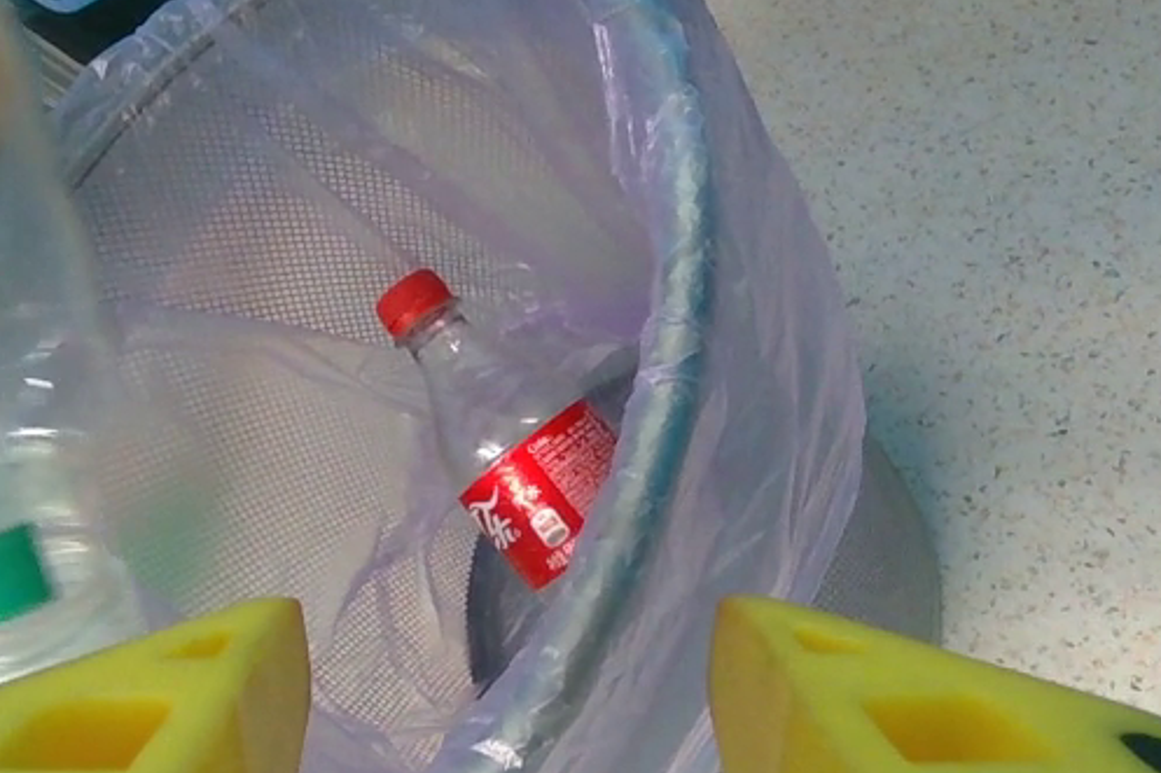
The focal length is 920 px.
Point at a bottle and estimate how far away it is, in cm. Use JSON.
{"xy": [529, 451], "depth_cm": 33.1}
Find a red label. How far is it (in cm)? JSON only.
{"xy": [529, 503], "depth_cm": 32.7}
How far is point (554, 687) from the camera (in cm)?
12.3
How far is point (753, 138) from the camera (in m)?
0.164
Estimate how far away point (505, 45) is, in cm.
24.9
